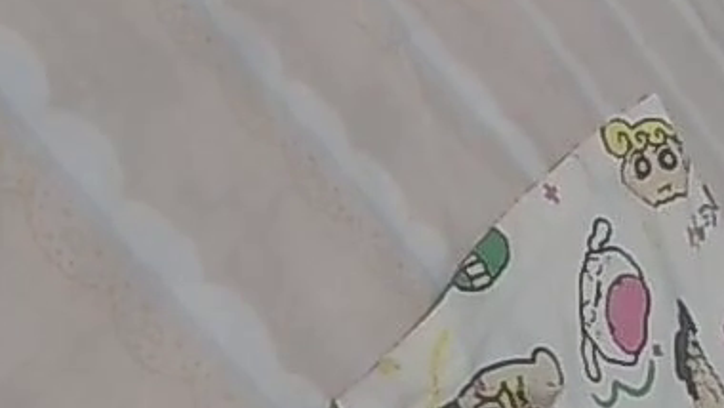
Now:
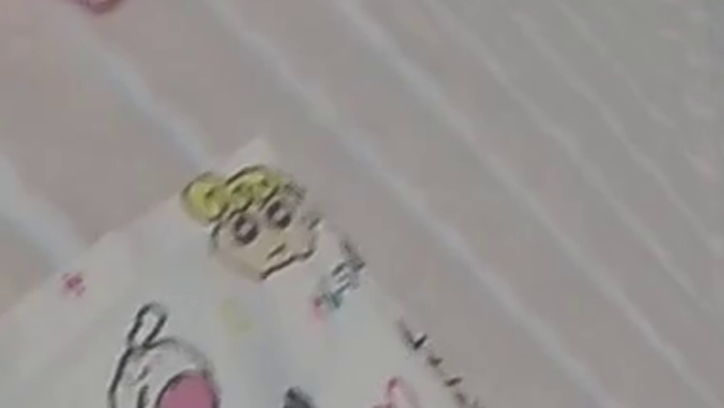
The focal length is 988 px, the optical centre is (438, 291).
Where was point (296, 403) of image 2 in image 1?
[682, 310]
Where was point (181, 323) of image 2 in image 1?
[620, 235]
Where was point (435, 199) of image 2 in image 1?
out of view
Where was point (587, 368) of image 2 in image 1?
out of view
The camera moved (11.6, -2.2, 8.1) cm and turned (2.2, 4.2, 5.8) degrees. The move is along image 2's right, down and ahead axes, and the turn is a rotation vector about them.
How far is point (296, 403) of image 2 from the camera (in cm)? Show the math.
In image 1: (682, 310)
Lens distortion: small
Corrected for the turn = (682, 310) rotated by (-2.2, -4.2, -5.8) degrees = (609, 327)
Shift in x = 609 - 296 = 313 px
Pixels from centre = 609 - 438 = 171 px
Depth = (focal length · move right - pixels from centre · move ahead) / shift = (988 · 11.6 - 171 · 8.1) / 313 = (11460.8 - 1385.1) / 313 = 10075.7 / 313 = 32.2 cm
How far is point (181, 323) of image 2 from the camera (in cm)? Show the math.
In image 1: (620, 235)
Lens distortion: small
Corrected for the turn = (620, 235) rotated by (-2.2, -4.2, -5.8) degrees = (541, 259)
Shift in x = 541 - 181 = 360 px
Pixels from centre = 541 - 438 = 103 px
Depth = (focal length · move right - pixels from centre · move ahead) / shift = (988 · 11.6 - 103 · 8.1) / 360 = (11460.8 - 834.3) / 360 = 10626.5 / 360 = 29.5 cm
